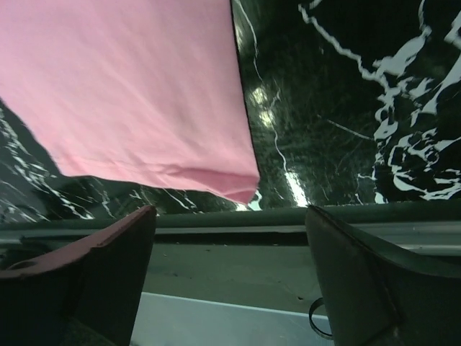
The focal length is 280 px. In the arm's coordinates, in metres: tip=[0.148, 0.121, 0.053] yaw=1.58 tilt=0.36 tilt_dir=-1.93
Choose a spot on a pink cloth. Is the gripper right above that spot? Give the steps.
Pink cloth: at (125, 86)
Going straight down, the gripper lands at: (254, 161)
Gap right in the picture: about -0.082 m
Gap up in the picture: about 0.040 m
Picture right, in the arm's axes = (cos(yaw), sin(yaw)) = (cos(1.58), sin(1.58)) = (-0.009, 1.000)
Picture up, in the arm's axes = (-sin(yaw), cos(yaw)) = (-1.000, -0.009)
Move = gap right * picture right + gap up * picture up = -0.082 * (-0.009, 1.000) + 0.040 * (-1.000, -0.009) = (-0.039, -0.082) m
Goal = tip + move = (0.148, 0.121) + (-0.039, -0.082) = (0.109, 0.039) m
Distance to move = sqrt((-0.039)^2 + (-0.082)^2) = 0.091 m
Lined up (within 0.02 m)? 0.091 >= 0.02, so no
